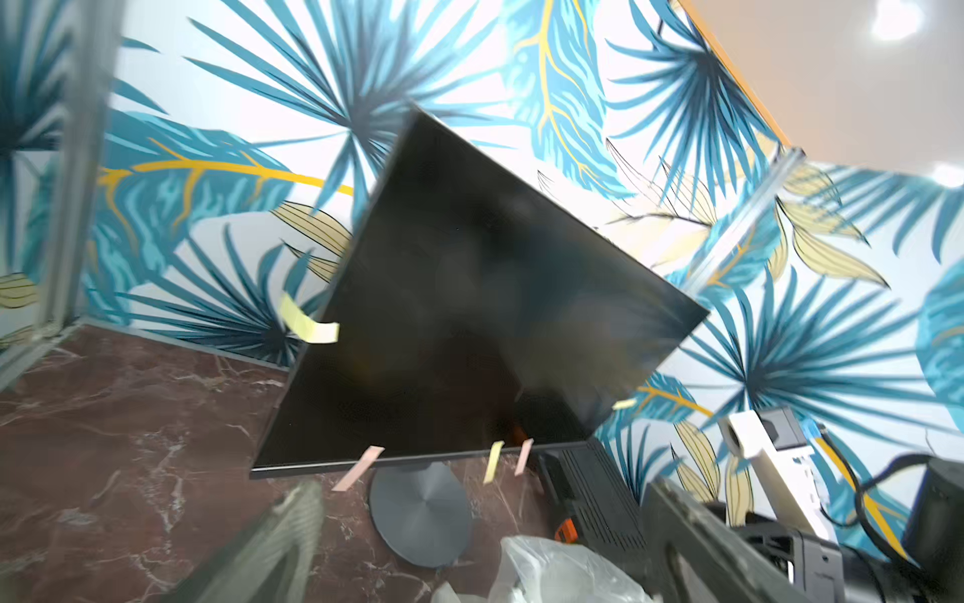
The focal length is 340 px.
The approach-axis offset between the TCP and the pink sticky note at (x=373, y=450) is 22cm.
Measured at the fingertips, my distance to the monitor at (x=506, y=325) is 28cm.
For the fingers to line up with the pink sticky note at (x=373, y=450), the hand should shift 13cm to the left.
